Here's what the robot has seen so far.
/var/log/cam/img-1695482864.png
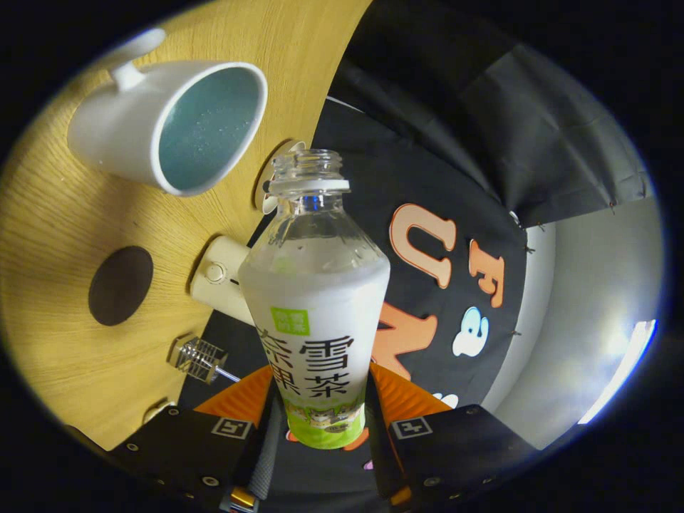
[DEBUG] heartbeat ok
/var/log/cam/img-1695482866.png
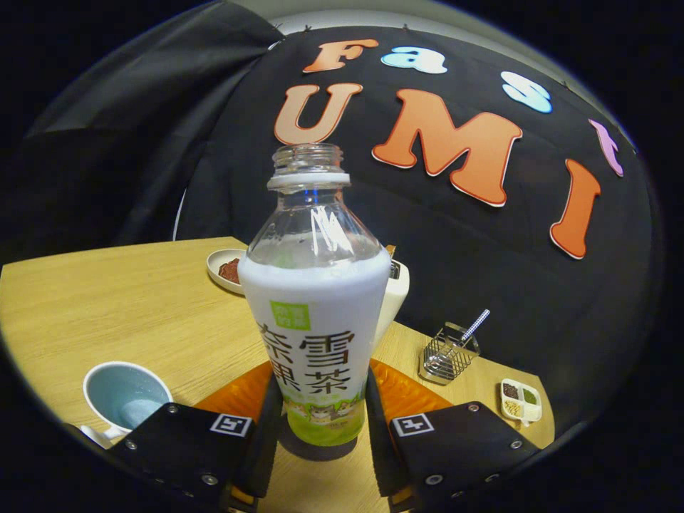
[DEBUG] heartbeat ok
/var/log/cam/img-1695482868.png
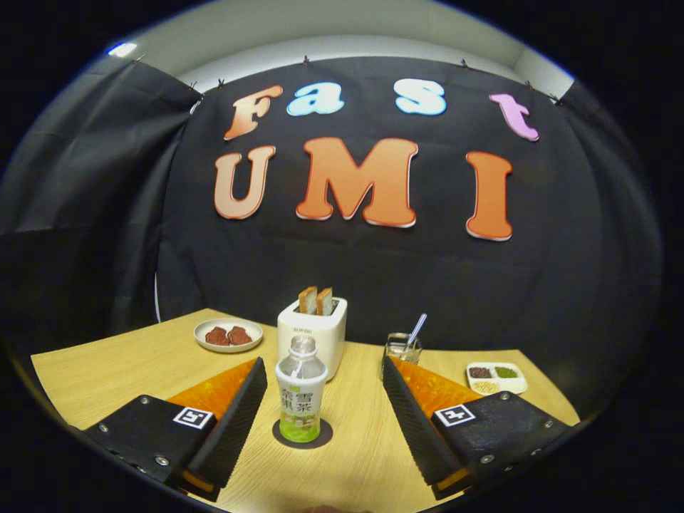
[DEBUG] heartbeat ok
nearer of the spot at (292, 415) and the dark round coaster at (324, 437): The spot at (292, 415)
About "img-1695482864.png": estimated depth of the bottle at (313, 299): 7 cm
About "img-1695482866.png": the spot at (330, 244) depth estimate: 7 cm
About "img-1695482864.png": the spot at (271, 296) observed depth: 7 cm
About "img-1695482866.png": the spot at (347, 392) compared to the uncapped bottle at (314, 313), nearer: The uncapped bottle at (314, 313)
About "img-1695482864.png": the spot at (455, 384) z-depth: 73 cm
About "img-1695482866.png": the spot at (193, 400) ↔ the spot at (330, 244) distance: 24 cm
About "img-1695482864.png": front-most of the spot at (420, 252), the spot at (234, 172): The spot at (234, 172)
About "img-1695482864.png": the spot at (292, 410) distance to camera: 10 cm
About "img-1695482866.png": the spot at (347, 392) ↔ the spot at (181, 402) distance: 20 cm
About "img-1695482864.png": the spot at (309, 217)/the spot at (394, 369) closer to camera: The spot at (309, 217)
